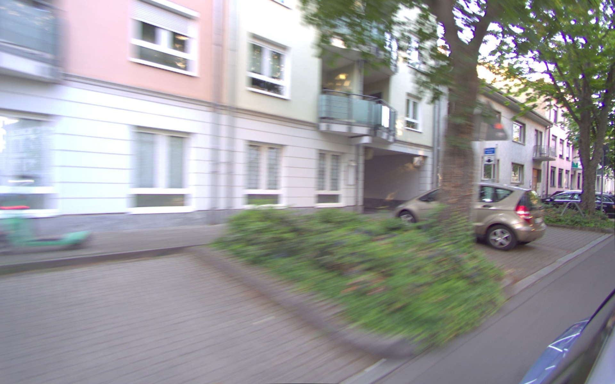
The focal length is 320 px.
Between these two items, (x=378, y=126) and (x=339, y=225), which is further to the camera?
(x=378, y=126)

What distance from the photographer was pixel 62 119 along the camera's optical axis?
653 cm

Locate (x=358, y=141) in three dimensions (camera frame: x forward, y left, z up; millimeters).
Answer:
(11797, -2062, 1674)

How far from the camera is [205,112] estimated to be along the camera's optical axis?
8499mm

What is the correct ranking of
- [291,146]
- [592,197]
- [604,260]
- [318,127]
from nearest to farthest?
1. [604,260]
2. [291,146]
3. [318,127]
4. [592,197]

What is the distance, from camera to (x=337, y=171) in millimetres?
12077

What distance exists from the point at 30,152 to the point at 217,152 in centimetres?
390

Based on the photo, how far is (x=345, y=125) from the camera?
11137 millimetres

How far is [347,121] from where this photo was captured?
36.6 ft

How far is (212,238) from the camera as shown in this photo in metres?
6.40

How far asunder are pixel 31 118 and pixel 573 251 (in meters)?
12.4

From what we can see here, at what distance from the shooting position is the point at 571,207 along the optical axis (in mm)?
13575

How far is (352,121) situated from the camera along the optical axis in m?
11.2

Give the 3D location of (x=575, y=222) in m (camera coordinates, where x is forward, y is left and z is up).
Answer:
(12.14, -10.39, -1.25)

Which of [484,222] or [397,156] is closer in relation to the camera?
[484,222]

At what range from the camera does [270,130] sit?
32.2 feet

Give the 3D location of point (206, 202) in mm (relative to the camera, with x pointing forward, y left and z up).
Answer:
(8557, 2604, -375)

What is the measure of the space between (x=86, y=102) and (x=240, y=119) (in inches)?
144

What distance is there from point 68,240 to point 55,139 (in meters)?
2.68

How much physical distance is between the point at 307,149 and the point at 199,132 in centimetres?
375

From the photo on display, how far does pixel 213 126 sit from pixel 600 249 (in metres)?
10.6

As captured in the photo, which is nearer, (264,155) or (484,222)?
(484,222)

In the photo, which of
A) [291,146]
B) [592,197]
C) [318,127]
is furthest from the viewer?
[592,197]
